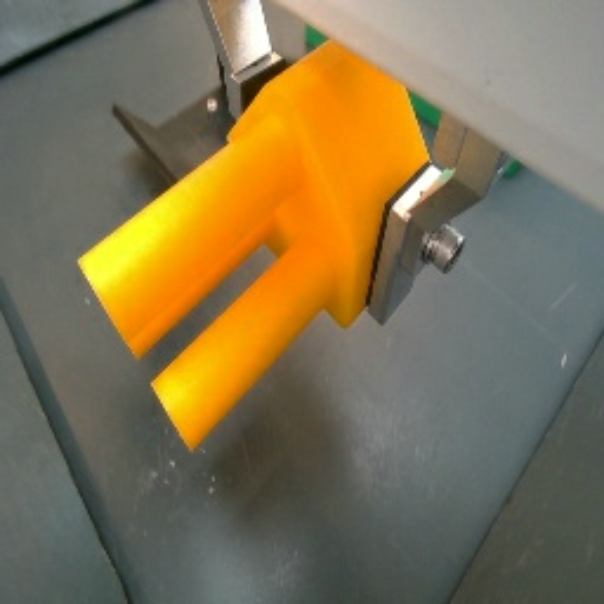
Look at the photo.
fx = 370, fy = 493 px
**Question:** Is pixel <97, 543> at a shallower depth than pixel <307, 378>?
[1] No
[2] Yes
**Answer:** [2]

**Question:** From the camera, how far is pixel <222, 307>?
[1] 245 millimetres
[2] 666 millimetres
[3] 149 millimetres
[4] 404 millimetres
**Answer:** [1]

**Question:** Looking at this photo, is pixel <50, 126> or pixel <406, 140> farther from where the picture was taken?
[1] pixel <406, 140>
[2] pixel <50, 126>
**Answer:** [2]

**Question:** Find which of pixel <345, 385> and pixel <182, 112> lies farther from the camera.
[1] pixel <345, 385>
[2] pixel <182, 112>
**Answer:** [2]

